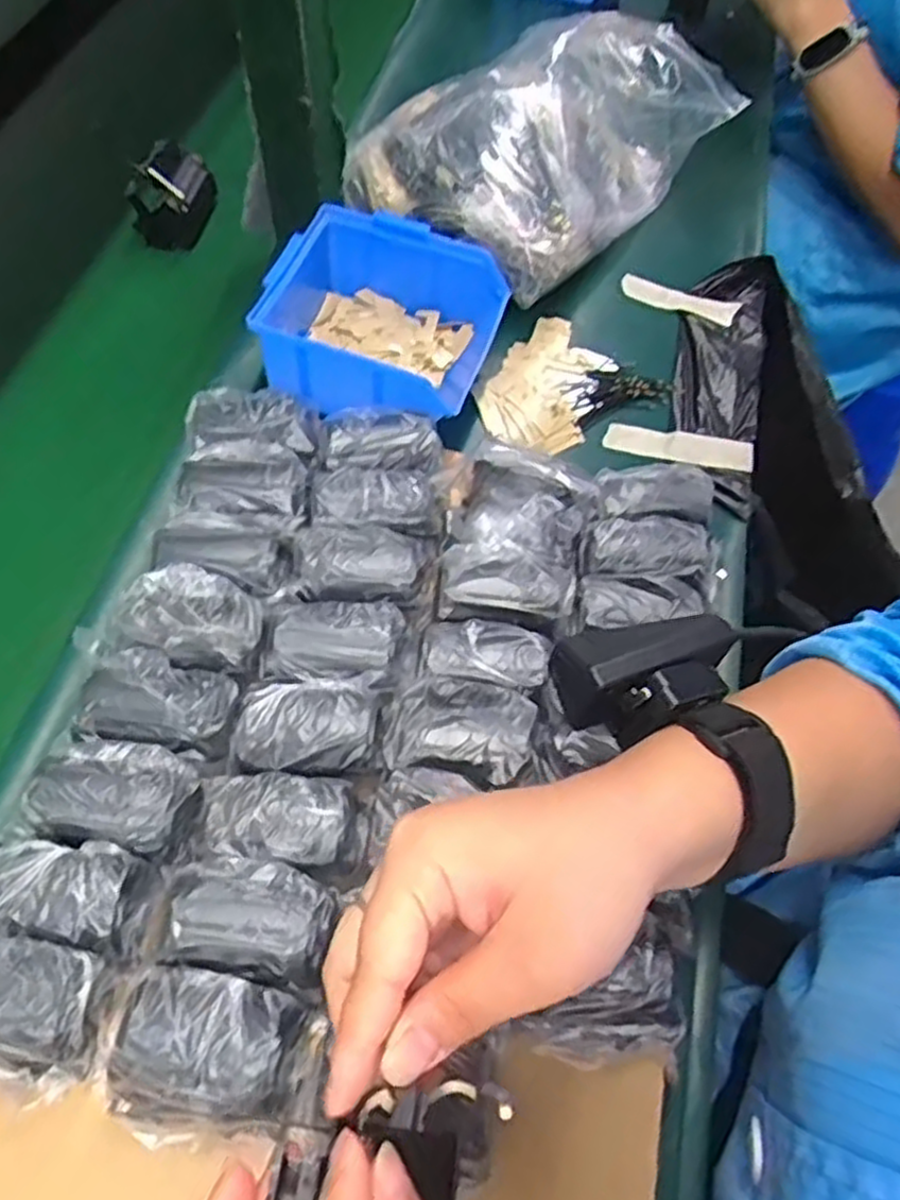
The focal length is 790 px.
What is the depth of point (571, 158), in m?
0.550
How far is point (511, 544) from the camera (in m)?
0.419
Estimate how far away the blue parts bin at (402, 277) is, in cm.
50.7
